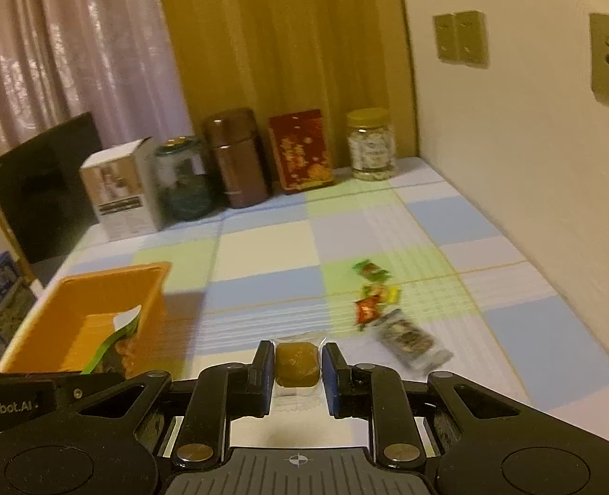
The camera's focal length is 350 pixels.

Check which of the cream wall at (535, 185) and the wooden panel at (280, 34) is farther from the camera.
the wooden panel
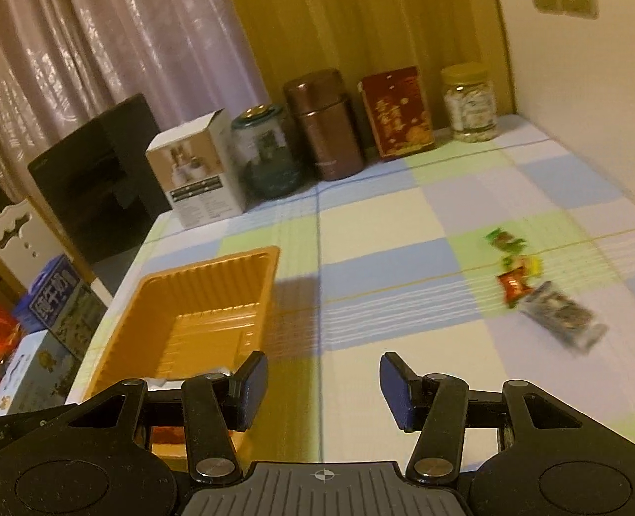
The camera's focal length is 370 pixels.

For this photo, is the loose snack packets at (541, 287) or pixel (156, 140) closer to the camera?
the loose snack packets at (541, 287)
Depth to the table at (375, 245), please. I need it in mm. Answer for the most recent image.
499 mm
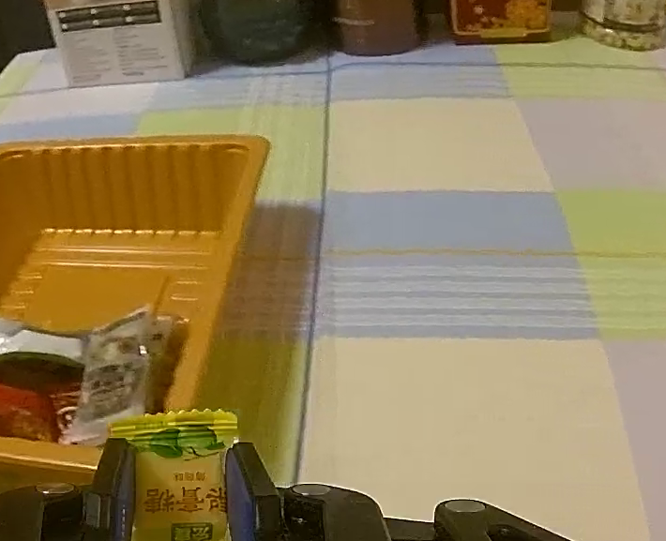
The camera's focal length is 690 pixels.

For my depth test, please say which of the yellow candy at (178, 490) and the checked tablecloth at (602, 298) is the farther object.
the checked tablecloth
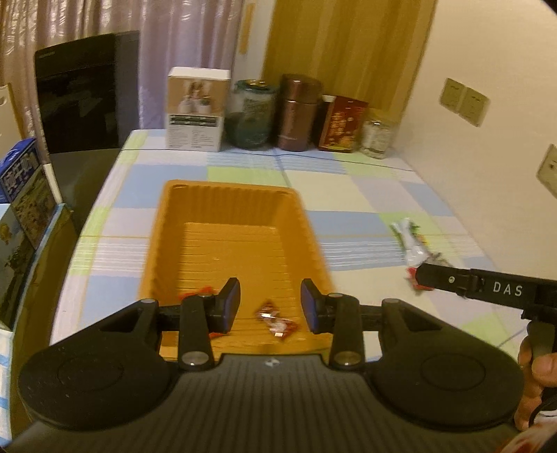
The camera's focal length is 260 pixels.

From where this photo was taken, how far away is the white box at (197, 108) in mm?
522 mm
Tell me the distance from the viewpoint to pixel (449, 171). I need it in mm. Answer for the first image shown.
669 mm
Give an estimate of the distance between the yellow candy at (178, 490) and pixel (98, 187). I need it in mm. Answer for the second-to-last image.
394 mm
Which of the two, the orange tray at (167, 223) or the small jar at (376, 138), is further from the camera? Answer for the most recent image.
the small jar
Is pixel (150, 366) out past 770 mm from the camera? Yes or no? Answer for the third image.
no
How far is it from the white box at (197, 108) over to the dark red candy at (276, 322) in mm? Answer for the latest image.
464 mm
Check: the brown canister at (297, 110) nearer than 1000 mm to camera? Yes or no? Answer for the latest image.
yes
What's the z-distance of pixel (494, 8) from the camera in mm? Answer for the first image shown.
349 mm
